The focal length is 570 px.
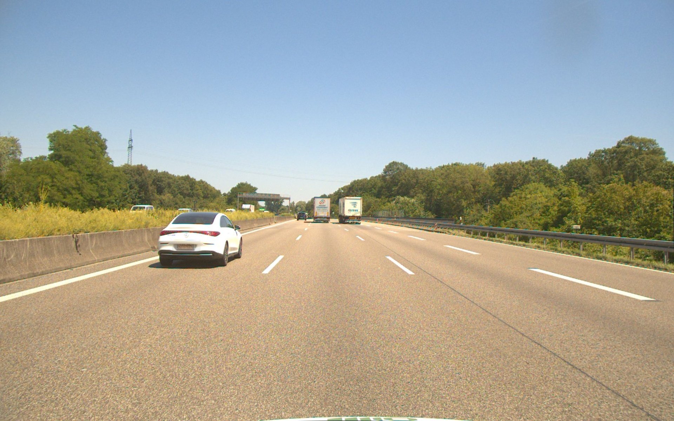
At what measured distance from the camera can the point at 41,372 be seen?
5357 mm

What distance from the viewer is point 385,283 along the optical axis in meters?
12.4

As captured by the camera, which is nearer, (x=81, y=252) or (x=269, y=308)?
(x=269, y=308)

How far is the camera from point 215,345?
656cm

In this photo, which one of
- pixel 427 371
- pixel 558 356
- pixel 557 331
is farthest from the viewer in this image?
pixel 557 331

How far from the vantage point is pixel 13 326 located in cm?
760

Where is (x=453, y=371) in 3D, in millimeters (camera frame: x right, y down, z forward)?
(1079, 1532, 5531)

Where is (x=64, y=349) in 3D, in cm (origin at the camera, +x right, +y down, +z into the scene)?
(-310, 151, 632)

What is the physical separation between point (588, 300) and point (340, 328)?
208 inches

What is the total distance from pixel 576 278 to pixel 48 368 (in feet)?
39.6

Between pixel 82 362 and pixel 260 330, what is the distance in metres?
2.32

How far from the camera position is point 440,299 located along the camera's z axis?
33.5ft

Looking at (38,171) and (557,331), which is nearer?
(557,331)

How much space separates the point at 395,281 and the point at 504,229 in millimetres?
22379

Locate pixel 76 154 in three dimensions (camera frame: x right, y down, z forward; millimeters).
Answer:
(-34938, -6589, 74339)

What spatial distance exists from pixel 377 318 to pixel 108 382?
13.6 ft

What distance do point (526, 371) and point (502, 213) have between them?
1463 inches

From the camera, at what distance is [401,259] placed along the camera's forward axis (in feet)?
62.1

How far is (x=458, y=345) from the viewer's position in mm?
6710

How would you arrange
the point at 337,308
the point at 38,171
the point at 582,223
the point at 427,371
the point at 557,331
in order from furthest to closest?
the point at 38,171, the point at 582,223, the point at 337,308, the point at 557,331, the point at 427,371

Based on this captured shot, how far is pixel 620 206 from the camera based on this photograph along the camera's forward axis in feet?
90.1

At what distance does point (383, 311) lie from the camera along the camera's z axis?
349 inches

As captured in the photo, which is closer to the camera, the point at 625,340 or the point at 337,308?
the point at 625,340
